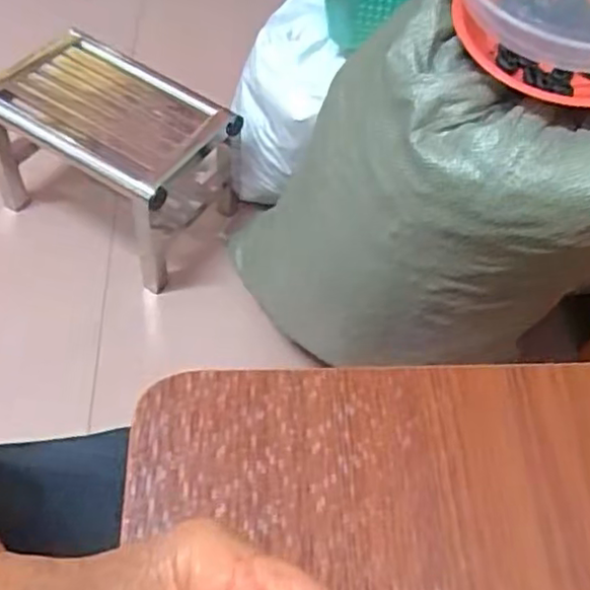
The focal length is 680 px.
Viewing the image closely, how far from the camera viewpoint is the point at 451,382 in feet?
1.215

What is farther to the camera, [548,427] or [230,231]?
[230,231]

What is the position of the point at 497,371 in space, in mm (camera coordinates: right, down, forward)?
(113, 43, 376)

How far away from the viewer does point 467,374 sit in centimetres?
37.4

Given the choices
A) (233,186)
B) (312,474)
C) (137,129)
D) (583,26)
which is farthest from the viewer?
(233,186)

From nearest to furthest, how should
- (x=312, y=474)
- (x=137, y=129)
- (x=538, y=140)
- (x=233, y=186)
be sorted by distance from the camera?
(x=312, y=474) → (x=538, y=140) → (x=137, y=129) → (x=233, y=186)

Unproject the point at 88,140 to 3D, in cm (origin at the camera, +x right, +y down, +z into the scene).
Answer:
(-26.6, -20.1, 89.9)

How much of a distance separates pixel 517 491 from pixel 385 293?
0.336 metres

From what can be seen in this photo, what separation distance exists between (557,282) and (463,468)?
31.3 cm

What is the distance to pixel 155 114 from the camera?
2.979 ft

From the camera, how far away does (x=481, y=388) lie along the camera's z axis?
1.213 ft

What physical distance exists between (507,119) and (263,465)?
0.362 metres

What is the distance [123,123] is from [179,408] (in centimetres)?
65.3

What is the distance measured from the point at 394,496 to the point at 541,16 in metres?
0.493

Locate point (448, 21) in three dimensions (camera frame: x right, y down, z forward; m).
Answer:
(0.138, -0.247, 0.590)

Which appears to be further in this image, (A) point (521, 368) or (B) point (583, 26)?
(B) point (583, 26)

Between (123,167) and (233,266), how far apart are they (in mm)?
242

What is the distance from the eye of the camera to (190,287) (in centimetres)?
101.9

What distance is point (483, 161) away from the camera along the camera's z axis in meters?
0.538

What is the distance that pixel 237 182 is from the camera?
107.3cm

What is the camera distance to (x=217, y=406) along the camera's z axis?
0.355 meters

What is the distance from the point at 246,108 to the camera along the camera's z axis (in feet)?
3.211

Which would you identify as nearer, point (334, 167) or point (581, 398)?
point (581, 398)
